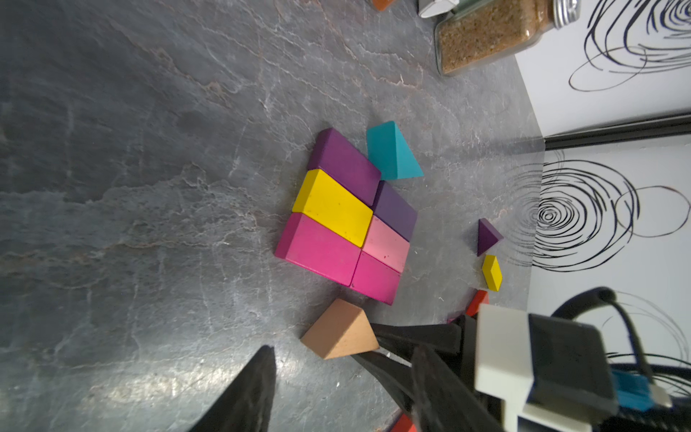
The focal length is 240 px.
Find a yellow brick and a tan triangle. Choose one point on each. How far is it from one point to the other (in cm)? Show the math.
Yellow brick: pixel (325, 201), depth ≈ 16.0 cm
Tan triangle: pixel (342, 335), depth ≈ 15.8 cm
Gap in the image plane ≈ 8.3 cm
Depth gap = 16.0 - 15.8 = 0.2 cm
Straight-line distance = √(gap in the image plane² + depth gap²) = √(8.3² + 0.2²) = 8.3 cm
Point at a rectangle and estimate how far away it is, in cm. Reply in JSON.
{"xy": [310, 246], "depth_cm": 15.5}
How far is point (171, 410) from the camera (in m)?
0.121
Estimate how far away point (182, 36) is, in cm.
11.6
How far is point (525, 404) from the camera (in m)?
0.105
